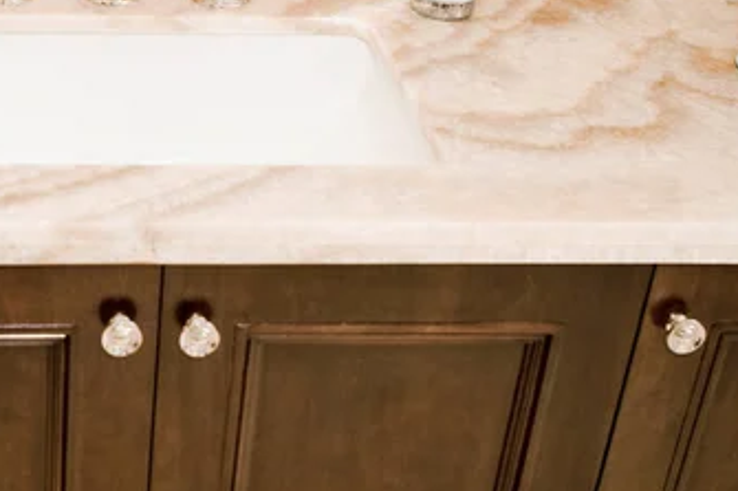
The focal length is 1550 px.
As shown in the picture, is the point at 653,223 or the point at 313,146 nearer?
the point at 653,223

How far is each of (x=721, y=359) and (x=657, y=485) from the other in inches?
5.9

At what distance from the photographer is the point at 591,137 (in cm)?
148

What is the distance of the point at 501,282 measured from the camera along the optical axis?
4.49ft

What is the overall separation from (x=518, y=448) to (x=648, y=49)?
49 centimetres

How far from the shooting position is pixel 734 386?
149cm

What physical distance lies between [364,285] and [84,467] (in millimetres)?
309

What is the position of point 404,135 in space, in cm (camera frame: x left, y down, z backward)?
(-3, -11, -155)

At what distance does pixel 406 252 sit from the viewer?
1.29 m

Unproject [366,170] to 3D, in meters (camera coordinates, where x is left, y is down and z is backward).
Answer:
(0.00, -0.07, -1.36)

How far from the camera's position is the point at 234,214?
1.26 metres

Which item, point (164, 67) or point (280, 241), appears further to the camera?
point (164, 67)

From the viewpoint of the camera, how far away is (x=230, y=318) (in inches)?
52.7

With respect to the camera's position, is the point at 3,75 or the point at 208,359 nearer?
the point at 208,359

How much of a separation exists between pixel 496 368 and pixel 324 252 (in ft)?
0.80

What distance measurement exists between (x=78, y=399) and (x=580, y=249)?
17.9 inches

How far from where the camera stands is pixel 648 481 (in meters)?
1.53

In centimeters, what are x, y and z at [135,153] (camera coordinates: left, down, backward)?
(25, -10, -169)

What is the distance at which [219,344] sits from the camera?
135cm

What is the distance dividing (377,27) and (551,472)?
1.71 feet

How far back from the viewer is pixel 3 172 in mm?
1293
